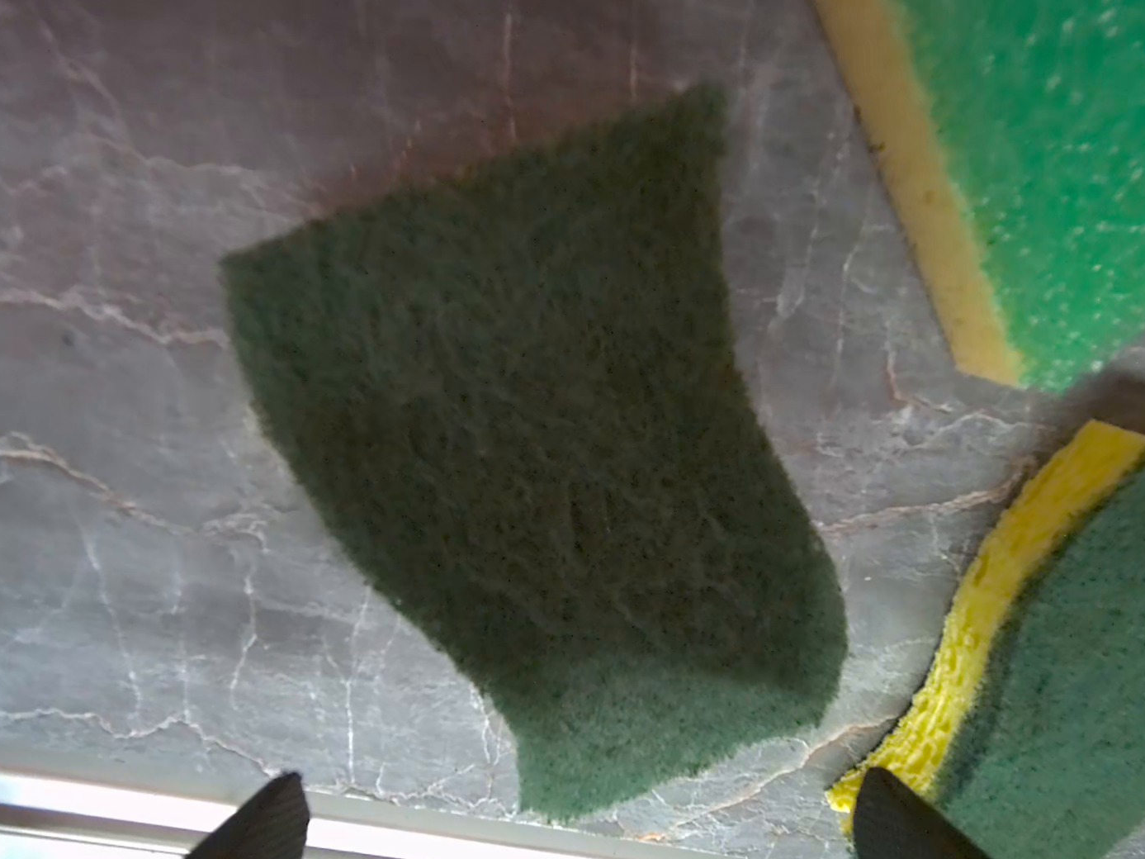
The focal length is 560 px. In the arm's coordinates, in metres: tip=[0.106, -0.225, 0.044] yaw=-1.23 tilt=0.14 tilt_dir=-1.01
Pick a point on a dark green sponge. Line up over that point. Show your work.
Dark green sponge: at (484, 339)
Going straight down, the gripper lands at: (573, 747)
Offset right in the image ≈ -0.011 m
Offset up in the image ≈ 0.071 m
Image right, in the arm's axes = (cos(yaw), sin(yaw)) = (cos(-1.23), sin(-1.23)) = (0.334, -0.942)
Image up, in the arm's axes = (-sin(yaw), cos(yaw)) = (0.942, 0.334)
Move = offset right * image right + offset up * image up = -0.011 * (0.334, -0.942) + 0.071 * (0.942, 0.334) = (0.063, 0.034) m
Goal = tip + move = (0.106, -0.225) + (0.063, 0.034) = (0.169, -0.191) m
Distance to move = sqrt(0.063^2 + 0.034^2) = 0.072 m
Lined up before the move (within 0.02 m)? 0.072 >= 0.02, so no
